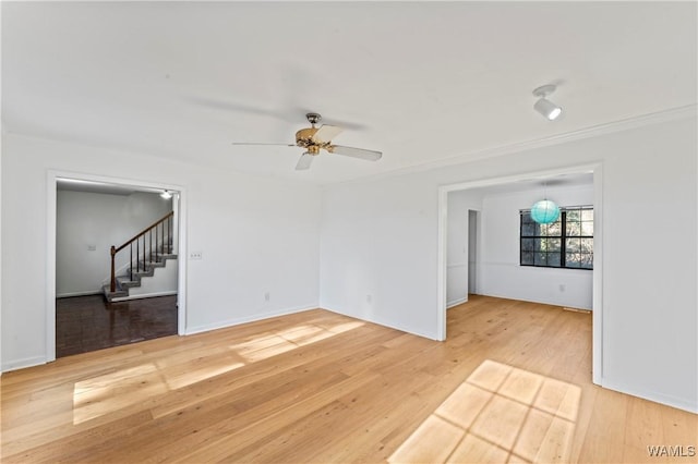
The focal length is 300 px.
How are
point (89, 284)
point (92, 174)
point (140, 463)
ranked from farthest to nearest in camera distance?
point (89, 284), point (92, 174), point (140, 463)

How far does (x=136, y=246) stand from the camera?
7656 millimetres

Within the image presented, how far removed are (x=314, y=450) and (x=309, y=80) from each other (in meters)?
2.43

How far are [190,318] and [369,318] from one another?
2669 millimetres

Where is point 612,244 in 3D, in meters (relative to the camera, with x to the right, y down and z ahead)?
(2.41, 0.11, 2.77)

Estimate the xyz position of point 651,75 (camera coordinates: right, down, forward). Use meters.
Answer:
(1.95, -1.01, 1.95)

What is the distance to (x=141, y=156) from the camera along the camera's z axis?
152 inches

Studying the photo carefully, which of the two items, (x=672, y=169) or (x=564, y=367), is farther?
(x=564, y=367)

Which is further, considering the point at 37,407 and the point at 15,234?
the point at 15,234

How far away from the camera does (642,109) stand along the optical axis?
244cm

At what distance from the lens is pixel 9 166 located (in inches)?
122

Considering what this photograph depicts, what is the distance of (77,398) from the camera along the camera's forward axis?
257cm

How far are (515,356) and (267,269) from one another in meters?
3.77

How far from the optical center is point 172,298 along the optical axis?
6.71m

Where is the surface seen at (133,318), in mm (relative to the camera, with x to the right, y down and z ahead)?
(-3615, 1455, 5078)

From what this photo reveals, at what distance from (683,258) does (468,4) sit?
2707 mm

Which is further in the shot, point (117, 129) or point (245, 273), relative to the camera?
point (245, 273)

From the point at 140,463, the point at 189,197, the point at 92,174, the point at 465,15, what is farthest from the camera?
the point at 189,197

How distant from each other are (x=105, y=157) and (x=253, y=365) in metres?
3.02

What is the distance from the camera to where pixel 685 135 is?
2451 millimetres

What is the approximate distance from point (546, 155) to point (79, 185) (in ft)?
27.5

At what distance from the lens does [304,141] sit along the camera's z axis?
8.32ft

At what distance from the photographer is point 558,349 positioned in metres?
3.72
